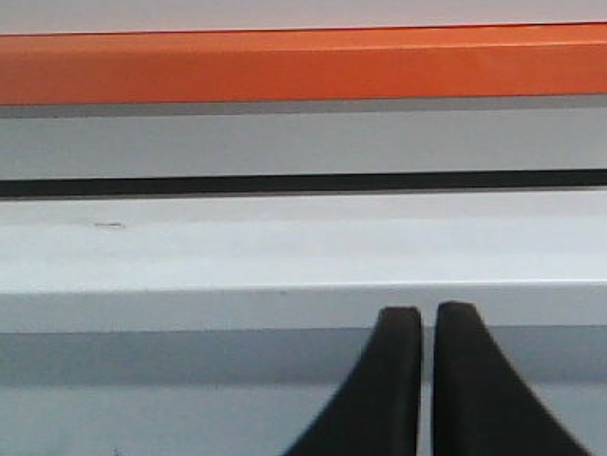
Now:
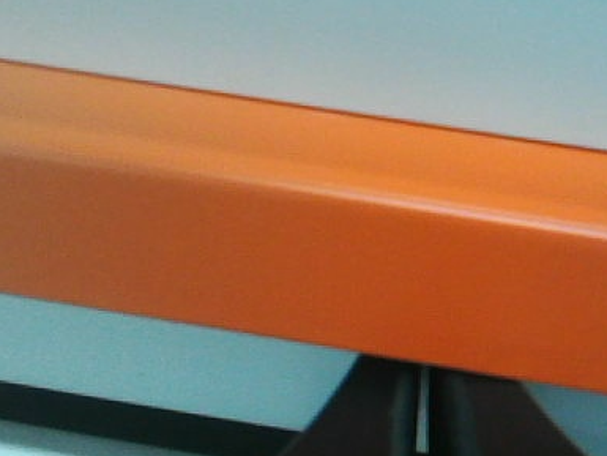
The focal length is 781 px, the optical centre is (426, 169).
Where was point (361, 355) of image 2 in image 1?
on the gripper
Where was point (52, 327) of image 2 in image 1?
[163, 143]
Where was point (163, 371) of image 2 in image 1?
[214, 153]
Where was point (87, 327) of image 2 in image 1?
[178, 141]
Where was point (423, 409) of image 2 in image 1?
on the gripper
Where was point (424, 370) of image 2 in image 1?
on the gripper
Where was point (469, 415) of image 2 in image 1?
on the gripper
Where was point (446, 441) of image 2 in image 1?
on the gripper
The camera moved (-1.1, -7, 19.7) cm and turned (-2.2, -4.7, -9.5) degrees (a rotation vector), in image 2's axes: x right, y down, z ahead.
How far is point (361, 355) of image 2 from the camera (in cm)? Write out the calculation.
In image 1: it moves with the camera, so can't triangulate
Estimated depth ≈ 9.9 cm
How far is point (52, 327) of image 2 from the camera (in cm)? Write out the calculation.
In image 1: (163, 143)
Lens distortion: small
Without the rotation = (163, 143) rotated by (2.2, 4.7, 9.5) degrees = (242, 77)
Parallax in y = 77 − 327 = -250 px
Pixels from centre = 77 − 169 = -92 px
Depth = (focal length × move down − pixels from centre × move ahead) / parallax = (781 × (-7) − (-92) × 19.7) / (-250) = (-5467 − (-1812.4)) / (-250) = -3654.6 / (-250) = 14.6 cm
